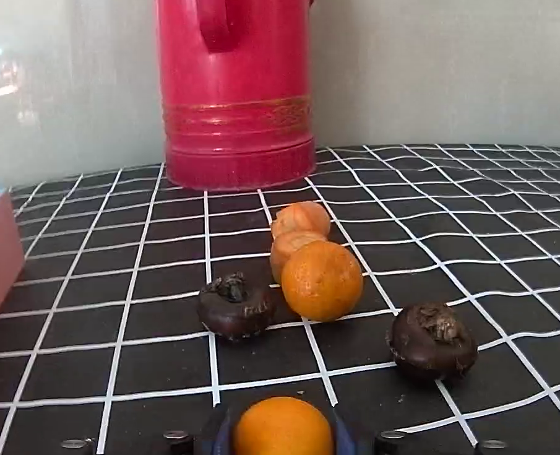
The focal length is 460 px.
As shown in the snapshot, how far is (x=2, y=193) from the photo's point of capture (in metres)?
0.26

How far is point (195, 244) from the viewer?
305 millimetres

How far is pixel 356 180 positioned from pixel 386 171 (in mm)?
45

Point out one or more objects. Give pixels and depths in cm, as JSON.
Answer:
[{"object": "bumpy mandarin", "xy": [321, 280], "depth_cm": 20.3}, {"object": "tall red thermos", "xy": [234, 31], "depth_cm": 34.6}, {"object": "small orange", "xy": [283, 446], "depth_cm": 11.4}, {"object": "table", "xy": [559, 247], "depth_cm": 28.9}]

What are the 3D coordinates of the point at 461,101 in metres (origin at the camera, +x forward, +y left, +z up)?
(0.554, -0.232, 0.170)

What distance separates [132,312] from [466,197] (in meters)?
0.29

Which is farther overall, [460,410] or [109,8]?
[109,8]

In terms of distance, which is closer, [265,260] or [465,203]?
[265,260]

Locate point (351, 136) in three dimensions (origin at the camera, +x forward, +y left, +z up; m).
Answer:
(0.550, -0.086, 0.112)

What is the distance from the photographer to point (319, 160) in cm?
47.8

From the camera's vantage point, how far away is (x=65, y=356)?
0.20m

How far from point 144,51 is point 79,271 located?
302 mm

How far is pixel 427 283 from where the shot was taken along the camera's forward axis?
24.8cm

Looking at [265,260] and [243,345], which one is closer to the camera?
[243,345]

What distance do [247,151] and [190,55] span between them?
0.10 m

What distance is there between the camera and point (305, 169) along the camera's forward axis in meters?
0.43

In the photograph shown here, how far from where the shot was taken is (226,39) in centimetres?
34.3

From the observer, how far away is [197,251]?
0.965 feet
